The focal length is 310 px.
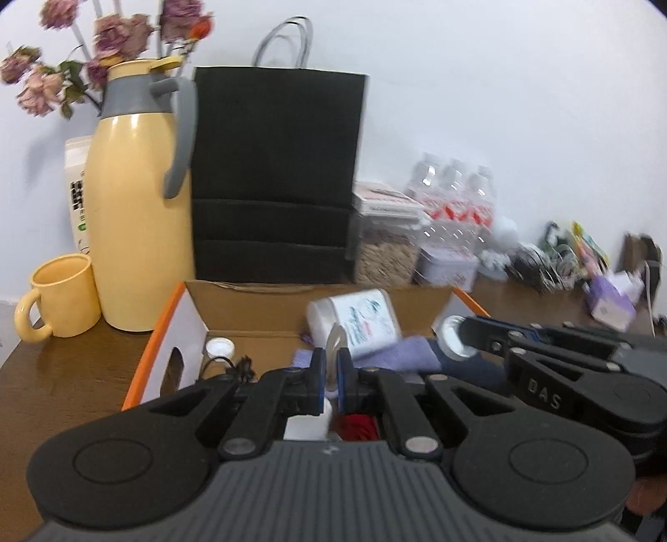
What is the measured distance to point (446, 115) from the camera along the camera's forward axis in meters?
0.512

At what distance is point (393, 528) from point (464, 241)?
0.609 meters

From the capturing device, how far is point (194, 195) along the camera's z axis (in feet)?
1.348

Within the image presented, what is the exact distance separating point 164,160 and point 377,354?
0.293 m

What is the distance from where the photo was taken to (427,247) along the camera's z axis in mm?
532

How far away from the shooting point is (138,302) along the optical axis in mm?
306

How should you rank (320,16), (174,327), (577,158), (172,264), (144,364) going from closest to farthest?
(144,364)
(174,327)
(172,264)
(320,16)
(577,158)

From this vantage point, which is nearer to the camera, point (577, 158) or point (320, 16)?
point (320, 16)

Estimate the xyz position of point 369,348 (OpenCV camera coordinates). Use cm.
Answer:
(3.6, 6.8, 29.3)

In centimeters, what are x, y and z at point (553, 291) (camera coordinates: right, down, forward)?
(51.2, 2.9, 58.7)

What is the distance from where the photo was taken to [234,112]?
1.228 ft

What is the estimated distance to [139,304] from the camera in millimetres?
307

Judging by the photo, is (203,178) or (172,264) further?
(203,178)

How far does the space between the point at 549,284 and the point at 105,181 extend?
82.9 cm

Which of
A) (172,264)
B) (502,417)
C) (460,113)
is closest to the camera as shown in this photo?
(502,417)

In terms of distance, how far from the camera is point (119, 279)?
0.947 feet

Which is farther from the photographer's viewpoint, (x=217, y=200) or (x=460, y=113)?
(x=460, y=113)

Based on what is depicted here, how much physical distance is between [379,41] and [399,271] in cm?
41.7

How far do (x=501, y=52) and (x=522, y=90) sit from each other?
10.0 cm

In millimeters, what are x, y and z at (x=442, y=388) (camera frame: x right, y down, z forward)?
(32, 32, 83)

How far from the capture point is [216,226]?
1.422ft

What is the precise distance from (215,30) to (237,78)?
0.539ft

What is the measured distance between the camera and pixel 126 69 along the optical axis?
21.6 cm
